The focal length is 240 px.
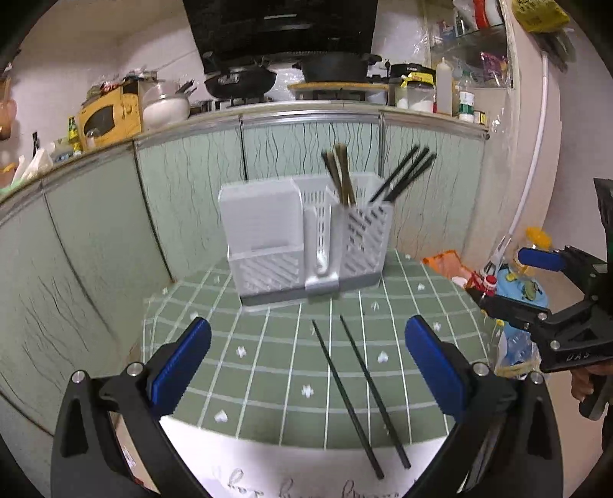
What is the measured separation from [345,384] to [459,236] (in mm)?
857

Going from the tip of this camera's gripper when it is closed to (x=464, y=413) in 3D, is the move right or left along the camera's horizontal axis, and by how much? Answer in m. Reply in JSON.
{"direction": "right", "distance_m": 0.050}

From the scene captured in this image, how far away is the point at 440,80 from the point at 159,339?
3.597ft

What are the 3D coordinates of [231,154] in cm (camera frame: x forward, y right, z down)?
(69.1, -24.4, -32.7)

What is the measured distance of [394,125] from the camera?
0.622 meters

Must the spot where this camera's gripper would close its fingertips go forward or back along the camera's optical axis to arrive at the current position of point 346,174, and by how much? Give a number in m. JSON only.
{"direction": "forward", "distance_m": 0.116}

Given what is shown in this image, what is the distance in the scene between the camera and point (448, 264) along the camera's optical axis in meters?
0.762

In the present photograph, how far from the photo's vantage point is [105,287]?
1.810 ft

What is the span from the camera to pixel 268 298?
0.351 metres

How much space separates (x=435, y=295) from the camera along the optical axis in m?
0.371

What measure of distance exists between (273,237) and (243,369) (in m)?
0.180

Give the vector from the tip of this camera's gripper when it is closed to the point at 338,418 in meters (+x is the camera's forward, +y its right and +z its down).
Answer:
(0.085, 0.035, 0.147)

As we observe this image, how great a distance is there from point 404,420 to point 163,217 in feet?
3.209

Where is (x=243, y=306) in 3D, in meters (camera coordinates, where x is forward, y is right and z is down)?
(0.351, -0.099, 0.079)

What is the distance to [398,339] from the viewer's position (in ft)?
0.992

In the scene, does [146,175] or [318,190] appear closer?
[318,190]

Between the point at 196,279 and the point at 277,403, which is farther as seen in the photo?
the point at 196,279

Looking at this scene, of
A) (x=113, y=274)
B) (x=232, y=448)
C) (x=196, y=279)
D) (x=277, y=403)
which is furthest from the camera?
(x=113, y=274)

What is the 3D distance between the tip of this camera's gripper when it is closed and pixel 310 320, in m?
0.221

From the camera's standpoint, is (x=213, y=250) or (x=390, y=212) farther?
(x=213, y=250)

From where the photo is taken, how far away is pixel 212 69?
2.928 ft

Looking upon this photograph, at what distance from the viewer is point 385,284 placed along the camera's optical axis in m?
0.407

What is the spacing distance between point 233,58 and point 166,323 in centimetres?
127.2

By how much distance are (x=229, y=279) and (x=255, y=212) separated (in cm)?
18.4

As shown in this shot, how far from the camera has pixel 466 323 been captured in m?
0.306

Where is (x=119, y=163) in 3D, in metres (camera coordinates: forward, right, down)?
(0.586, -0.661, -0.322)

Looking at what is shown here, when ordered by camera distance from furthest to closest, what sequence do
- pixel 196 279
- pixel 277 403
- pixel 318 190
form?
pixel 196 279, pixel 318 190, pixel 277 403
